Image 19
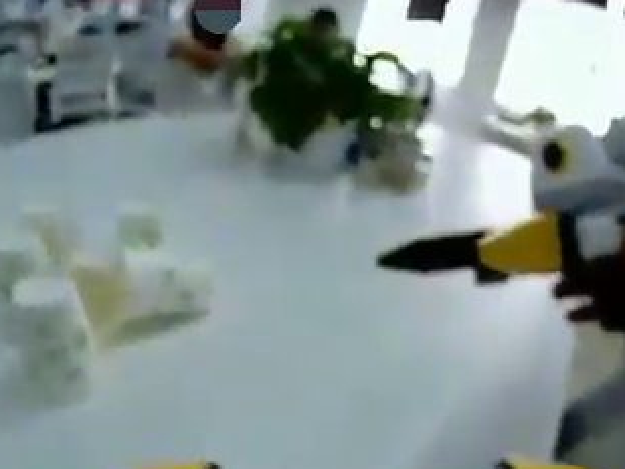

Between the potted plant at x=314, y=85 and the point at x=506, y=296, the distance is 47.8 cm.
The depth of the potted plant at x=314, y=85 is 73.9 cm.
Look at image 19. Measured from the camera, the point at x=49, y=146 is 86.1 cm away.
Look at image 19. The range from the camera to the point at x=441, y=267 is 28.6 cm.
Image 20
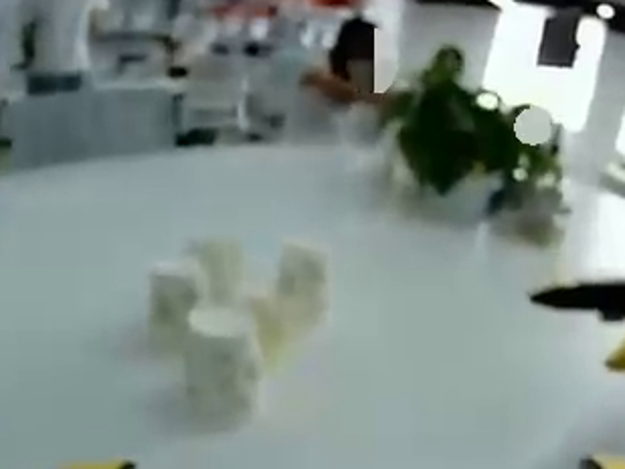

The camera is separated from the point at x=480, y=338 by 46.5 cm.
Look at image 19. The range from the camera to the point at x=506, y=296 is 53.4 cm.
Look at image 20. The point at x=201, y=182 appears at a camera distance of 86.9 cm.
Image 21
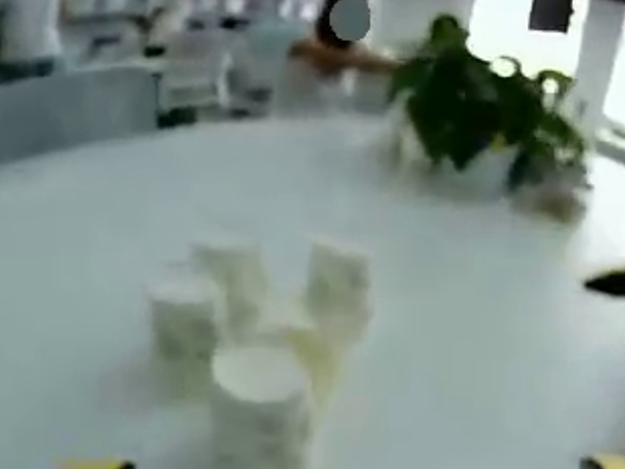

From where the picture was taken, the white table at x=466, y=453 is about 26.3 cm away.
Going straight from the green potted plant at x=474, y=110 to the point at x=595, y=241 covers 33.0 cm.
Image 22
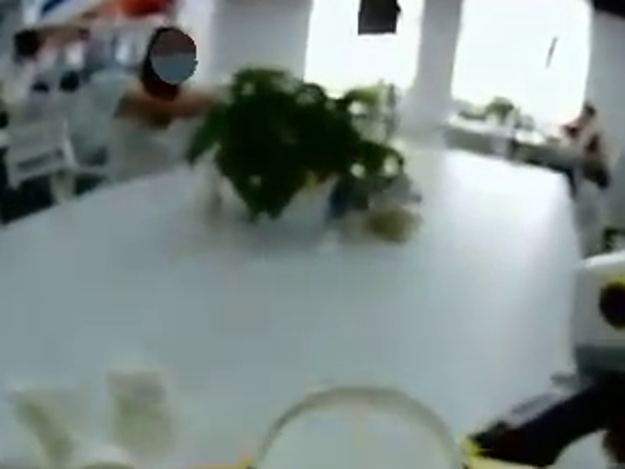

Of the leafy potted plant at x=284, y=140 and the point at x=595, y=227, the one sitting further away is the point at x=595, y=227.
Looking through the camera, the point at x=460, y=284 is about 67.7 cm away.
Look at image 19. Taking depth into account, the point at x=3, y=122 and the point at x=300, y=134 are 78.3 cm apart.
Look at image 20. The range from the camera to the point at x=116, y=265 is 51.5 cm.
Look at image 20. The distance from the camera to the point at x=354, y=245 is 66.4 cm.
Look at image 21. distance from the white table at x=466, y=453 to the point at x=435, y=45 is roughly 68.7 cm
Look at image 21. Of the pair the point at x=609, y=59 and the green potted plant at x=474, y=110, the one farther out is the point at x=609, y=59.
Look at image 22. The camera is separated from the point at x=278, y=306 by 59.1 cm.
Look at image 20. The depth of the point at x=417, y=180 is 86.6 cm.
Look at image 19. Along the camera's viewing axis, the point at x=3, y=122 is 87.2 cm out.
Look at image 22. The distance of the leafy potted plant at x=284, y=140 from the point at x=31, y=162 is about 241.0 cm.
